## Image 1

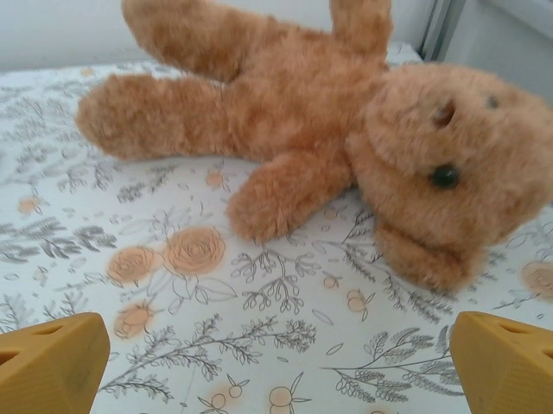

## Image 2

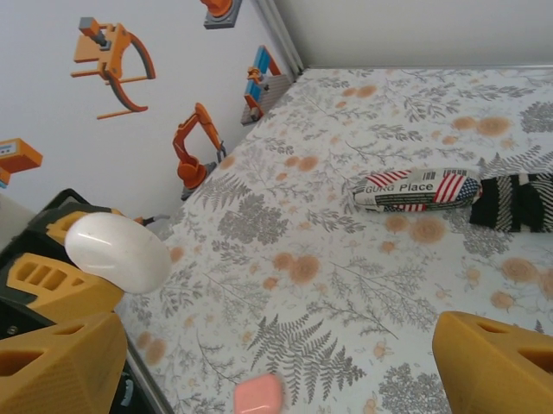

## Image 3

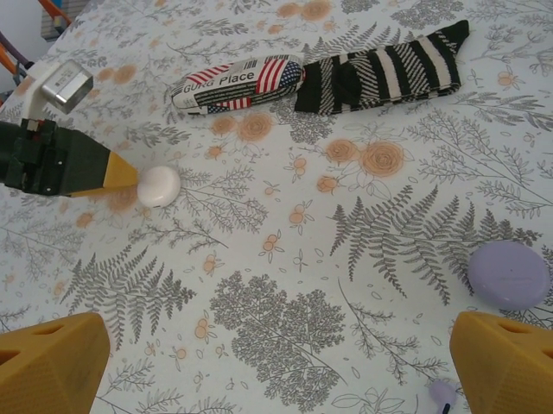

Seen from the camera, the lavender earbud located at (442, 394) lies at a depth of 22.8 centimeters.
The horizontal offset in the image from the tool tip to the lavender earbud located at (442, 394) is 11.1 centimeters to the right.
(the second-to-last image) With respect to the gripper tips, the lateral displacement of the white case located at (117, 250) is 7.1 centimeters to the left.
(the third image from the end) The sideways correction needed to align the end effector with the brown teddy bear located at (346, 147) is 4.3 centimeters to the right.
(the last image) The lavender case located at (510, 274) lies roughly 21.2 centimeters from the fingertips.
